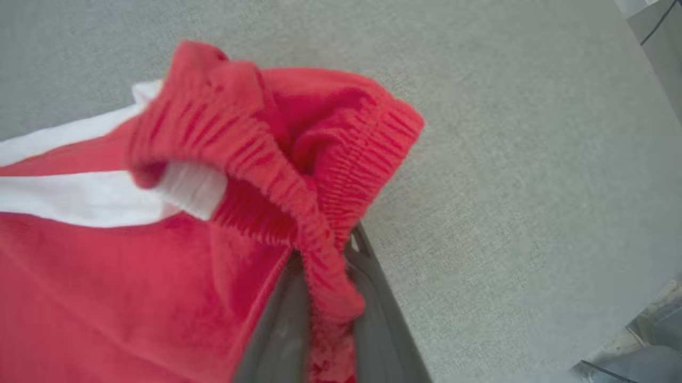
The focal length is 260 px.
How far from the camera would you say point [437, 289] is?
0.175 meters.

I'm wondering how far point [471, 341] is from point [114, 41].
0.315 meters.

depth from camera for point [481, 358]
0.185 meters.

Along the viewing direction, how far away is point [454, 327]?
0.183 meters.

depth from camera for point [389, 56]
0.160 meters.

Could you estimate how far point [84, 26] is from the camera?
0.162 meters.

